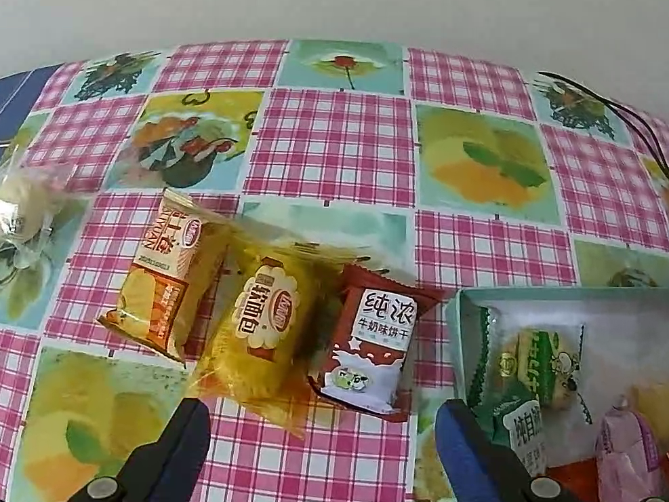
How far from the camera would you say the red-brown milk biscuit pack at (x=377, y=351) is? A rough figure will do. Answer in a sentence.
Measured from the camera, the red-brown milk biscuit pack at (x=377, y=351) is 213 mm away.

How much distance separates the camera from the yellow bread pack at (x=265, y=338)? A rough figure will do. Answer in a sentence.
Judging by eye, the yellow bread pack at (x=265, y=338) is 194 mm from the camera.

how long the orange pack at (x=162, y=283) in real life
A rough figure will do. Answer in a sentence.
The estimated length of the orange pack at (x=162, y=283) is 81 mm.

